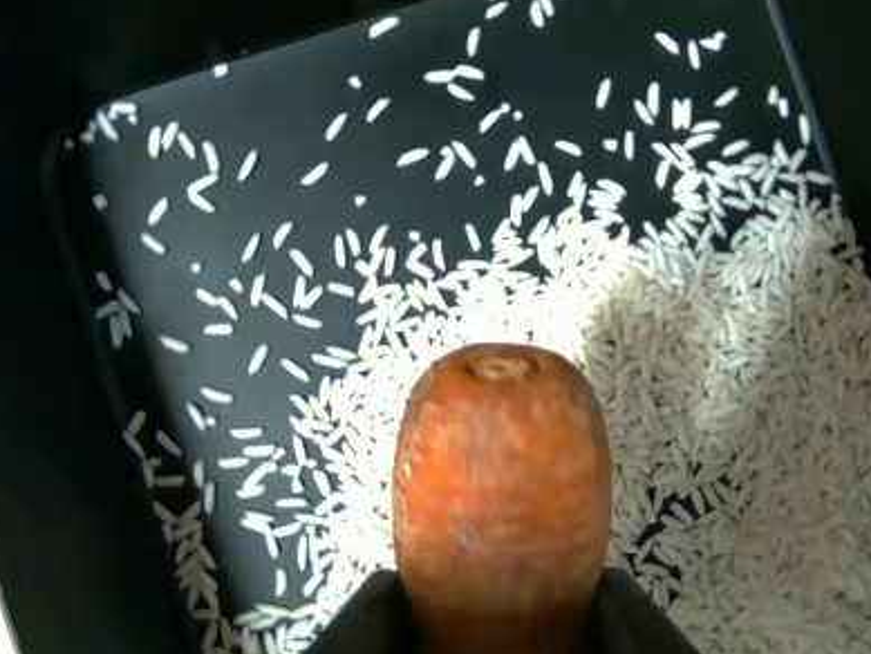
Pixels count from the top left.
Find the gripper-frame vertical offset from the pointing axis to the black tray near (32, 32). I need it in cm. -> up by 6.6 cm
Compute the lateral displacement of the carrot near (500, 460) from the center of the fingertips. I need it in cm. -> right by 0.2 cm
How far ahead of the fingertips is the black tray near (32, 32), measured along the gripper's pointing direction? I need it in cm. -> 7.9 cm
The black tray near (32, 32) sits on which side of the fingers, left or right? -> left
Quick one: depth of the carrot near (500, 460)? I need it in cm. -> 8.1 cm
